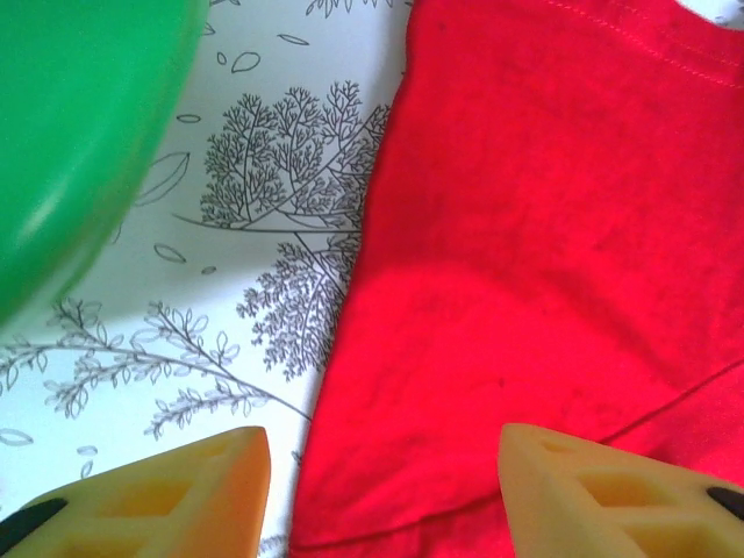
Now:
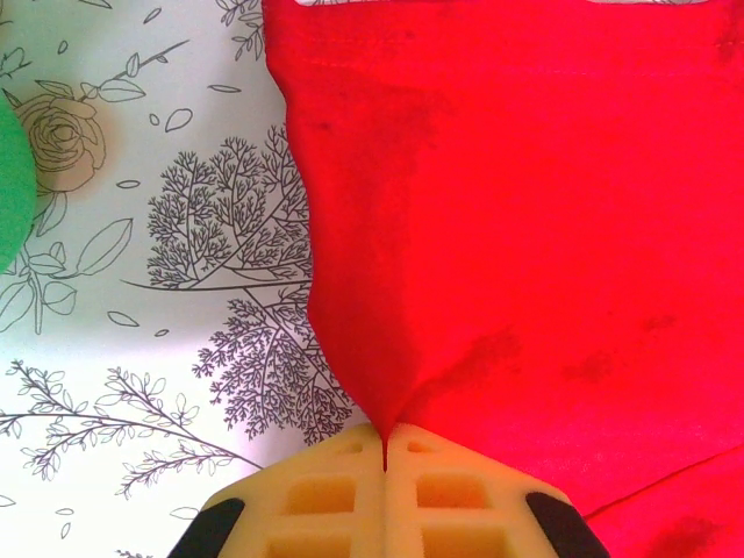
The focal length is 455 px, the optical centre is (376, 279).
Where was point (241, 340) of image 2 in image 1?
[287, 282]
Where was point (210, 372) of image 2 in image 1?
[254, 313]
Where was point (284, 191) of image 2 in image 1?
[340, 144]
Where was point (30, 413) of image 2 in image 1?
[59, 345]
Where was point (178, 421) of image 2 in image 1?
[217, 360]
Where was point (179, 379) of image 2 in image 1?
[222, 318]
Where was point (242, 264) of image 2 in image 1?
[295, 209]
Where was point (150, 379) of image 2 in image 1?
[192, 316]
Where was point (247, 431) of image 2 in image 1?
[285, 373]
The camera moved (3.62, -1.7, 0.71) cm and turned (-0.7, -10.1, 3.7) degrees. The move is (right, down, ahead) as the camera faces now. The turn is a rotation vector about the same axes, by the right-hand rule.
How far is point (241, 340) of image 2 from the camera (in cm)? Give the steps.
Same point in image 1: (287, 282)
Lens distortion: small
Without the rotation = (287, 282) rotated by (0.7, 10.1, -3.7) degrees = (368, 279)
Disparity in x = 368 − 241 = 127 px
Pixels from centre = 368 − 376 = -8 px
Depth = (focal length × move right − pixels from centre × move ahead) / disparity = (455 × 3.62 − (-8) × 0.71) / 127 = (1647.1 − (-5.68)) / 127 = 1652.78 / 127 = 13.0 cm
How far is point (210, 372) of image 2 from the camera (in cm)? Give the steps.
Same point in image 1: (254, 313)
Lens distortion: small
Without the rotation = (254, 313) rotated by (0.7, 10.1, -3.7) degrees = (339, 311)
Disparity in x = 339 − 210 = 129 px
Pixels from centre = 339 − 376 = -37 px
Depth = (focal length × move right − pixels from centre × move ahead) / disparity = (455 × 3.62 − (-37) × 0.71) / 129 = (1647.1 − (-26.27)) / 129 = 1673.37 / 129 = 13.0 cm
